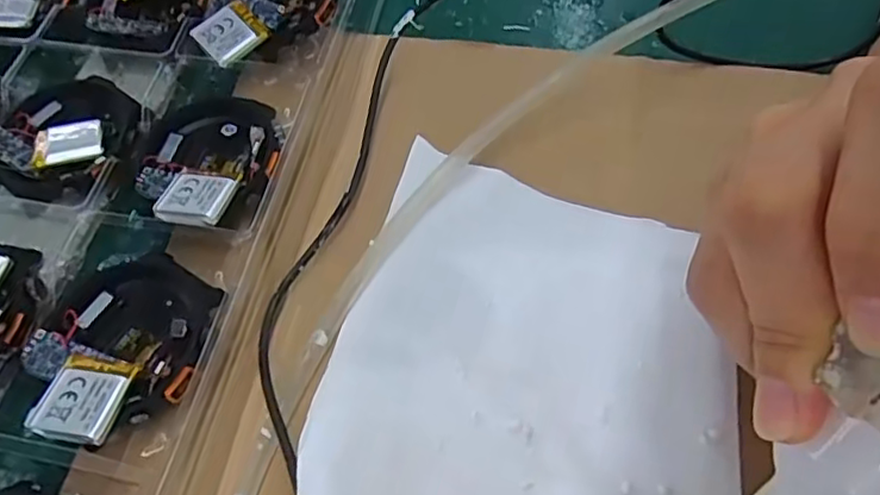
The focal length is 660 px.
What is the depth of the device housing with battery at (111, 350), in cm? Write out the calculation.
Opposite edges: (22, 351), (202, 350)
True span ≈ 5.2 cm
Span in pixels = √((202 − 22)² + (351 − 350)²) = 180 px
Depth = focal length × true span / span in pixels = 660 × 5.2 / 180 = 19.1 cm
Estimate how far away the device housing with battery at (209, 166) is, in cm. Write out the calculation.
Opposite edges: (139, 162), (278, 162)
True span ≈ 4.7 cm
Span in pixels = 278 − 139 = 139 px
Depth = focal length × true span / span in pixels = 660 × 4.7 / 139 = 22.3 cm
